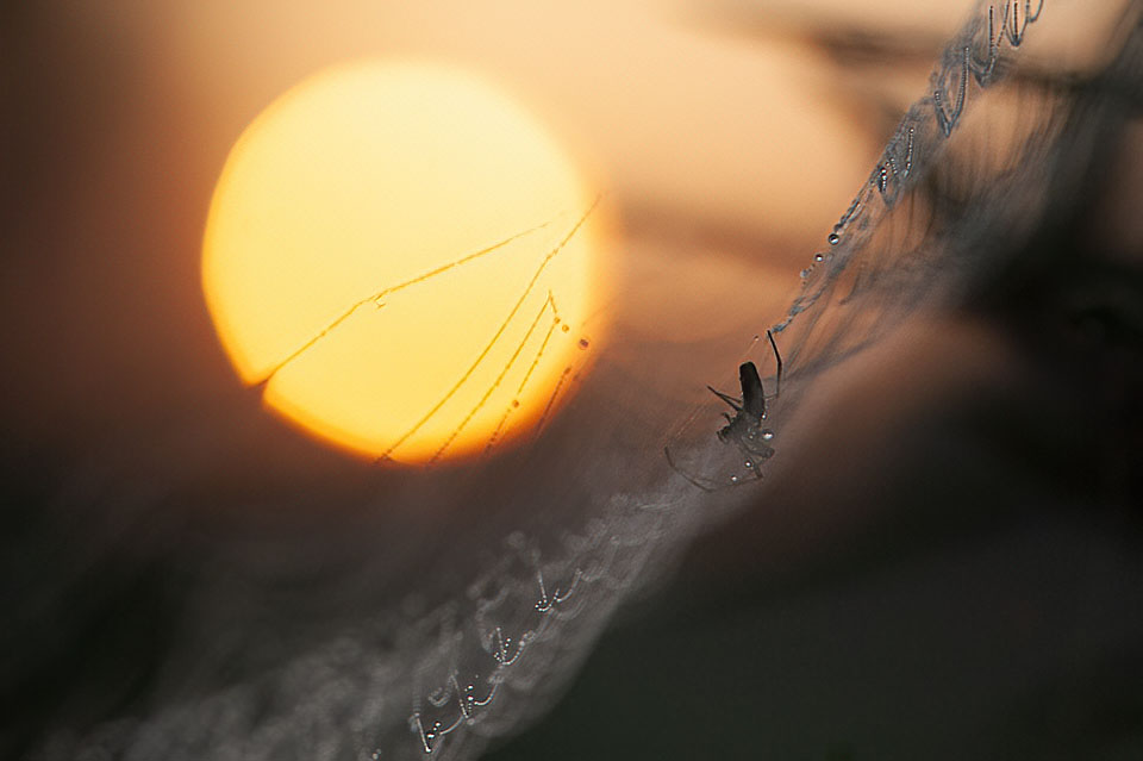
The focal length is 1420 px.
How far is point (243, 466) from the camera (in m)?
0.11
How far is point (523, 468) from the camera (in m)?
0.13
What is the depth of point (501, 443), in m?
0.12
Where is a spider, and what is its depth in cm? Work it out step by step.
Pixel: (743, 420)
Edge pixels: (710, 491), (776, 343)
Apparent span = √((776 − 710)² + (491 − 343)²) = 162 px
True span ≈ 1.4 cm
Distance = focal length × true span ÷ apparent span = 1420 × 1.4 ÷ 162 = 12.3 cm
